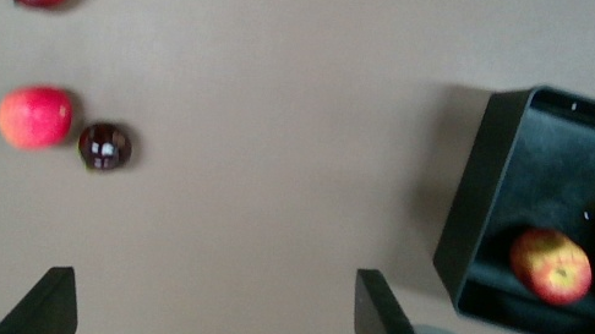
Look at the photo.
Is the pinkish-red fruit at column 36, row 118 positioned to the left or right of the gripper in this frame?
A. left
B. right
A
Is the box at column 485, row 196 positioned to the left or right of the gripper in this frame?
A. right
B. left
A
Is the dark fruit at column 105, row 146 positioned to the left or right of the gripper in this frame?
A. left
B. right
A
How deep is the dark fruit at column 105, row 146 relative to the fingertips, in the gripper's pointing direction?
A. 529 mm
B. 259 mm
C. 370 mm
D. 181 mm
C
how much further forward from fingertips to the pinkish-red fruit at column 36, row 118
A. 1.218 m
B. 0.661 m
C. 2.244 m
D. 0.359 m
D
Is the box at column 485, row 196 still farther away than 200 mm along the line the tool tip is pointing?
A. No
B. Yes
B
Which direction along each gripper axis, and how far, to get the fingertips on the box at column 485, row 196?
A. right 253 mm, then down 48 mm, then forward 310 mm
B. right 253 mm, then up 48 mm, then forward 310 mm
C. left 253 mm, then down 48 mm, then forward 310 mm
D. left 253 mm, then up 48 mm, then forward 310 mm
A
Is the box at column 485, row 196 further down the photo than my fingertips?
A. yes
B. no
B
